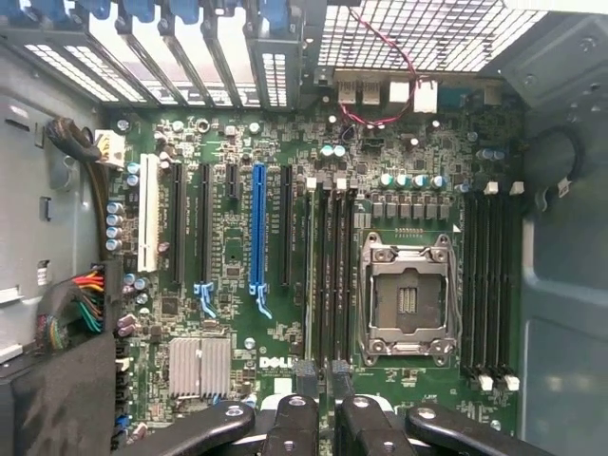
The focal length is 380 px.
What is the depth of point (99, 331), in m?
0.261
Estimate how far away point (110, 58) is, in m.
0.206
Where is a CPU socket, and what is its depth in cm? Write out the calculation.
Location: (408, 303)
Endpoints: (408, 354), (410, 246)
Size in pixels = √((410 - 408)² + (354 - 246)²) = 108 px
Real size ≈ 8.4 cm
Distance from the camera = focal length × real size / size in pixels = 380 × 8.4 / 108 = 29.6 cm
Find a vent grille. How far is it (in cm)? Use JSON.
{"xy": [446, 35], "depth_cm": 21.0}
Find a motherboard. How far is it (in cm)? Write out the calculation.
Location: (281, 239)
Endpoints: (123, 265), (518, 269)
Size in pixels = √((518 - 123)² + (269 - 265)²) = 395 px
Real size ≈ 30.8 cm
Distance from the camera = focal length × real size / size in pixels = 380 × 30.8 / 395 = 29.6 cm
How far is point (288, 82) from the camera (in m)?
0.233
